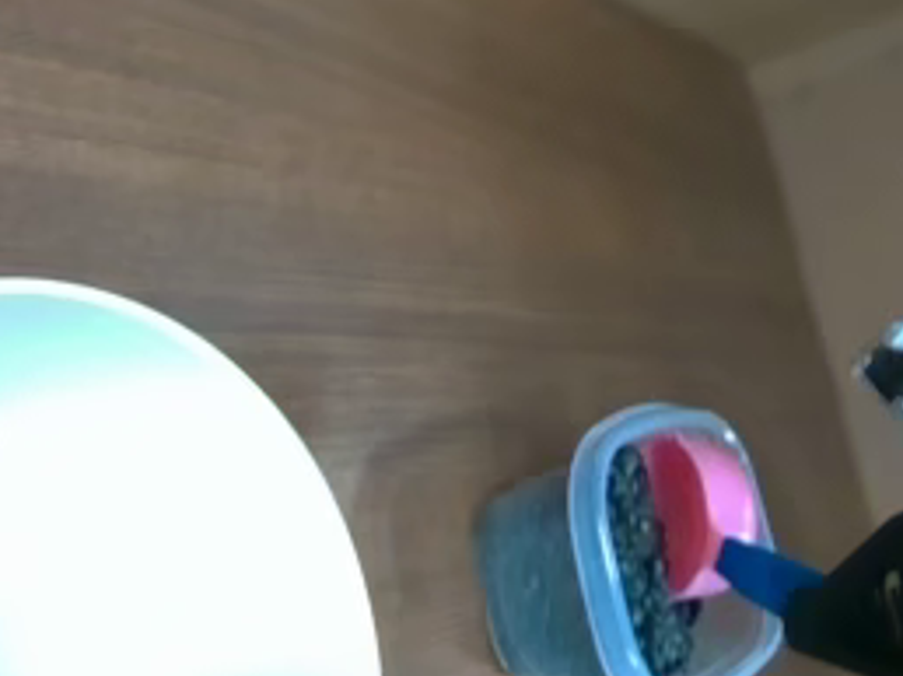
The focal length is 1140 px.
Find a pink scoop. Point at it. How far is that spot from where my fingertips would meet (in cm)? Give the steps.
Where the fingertips would meet: pixel (479, 616), depth: about 9.5 cm
Pink scoop: pixel (701, 485), depth: about 50.5 cm
Forward = object depth - fingertip depth = 50.5 - 9.5 = 41.0 cm
Right of the fingertips: about 9.5 cm
Down from the fingertips: about 8.7 cm
Straight-line distance = sqrt(forward^2 + right^2 + down^2) = sqrt(41.0^2 + 9.5^2 + 8.7^2) = 43.0 cm
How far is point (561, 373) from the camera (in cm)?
57.7
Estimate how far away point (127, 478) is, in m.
0.273
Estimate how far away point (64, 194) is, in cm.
36.5
